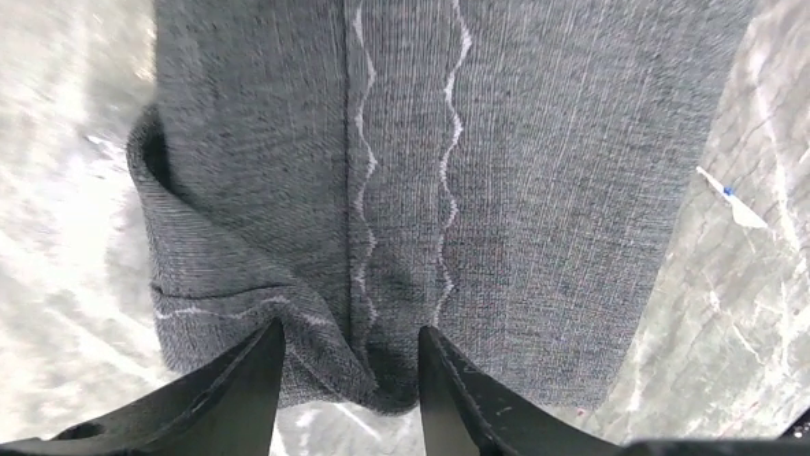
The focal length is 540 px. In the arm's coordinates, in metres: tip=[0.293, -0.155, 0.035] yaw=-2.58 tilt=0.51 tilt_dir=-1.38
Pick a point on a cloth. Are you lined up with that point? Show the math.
Cloth: at (397, 136)
Where the gripper would land: (343, 319)
Offset right in the picture ≈ 0.017 m
Offset up in the picture ≈ 0.052 m
Picture right, in the arm's axes = (cos(yaw), sin(yaw)) = (cos(-2.58), sin(-2.58)) = (-0.846, -0.533)
Picture up, in the arm's axes = (-sin(yaw), cos(yaw)) = (0.533, -0.846)
Move = offset right × picture right + offset up × picture up = 0.017 × (-0.846, -0.533) + 0.052 × (0.533, -0.846) = (0.013, -0.053) m
Target = tip + move = (0.293, -0.155) + (0.013, -0.053) = (0.306, -0.208) m
Length of the move = √(0.013² + (-0.053)²) = 0.055 m
Lined up (within 0.02 m)? 0.055 ≥ 0.02, so no
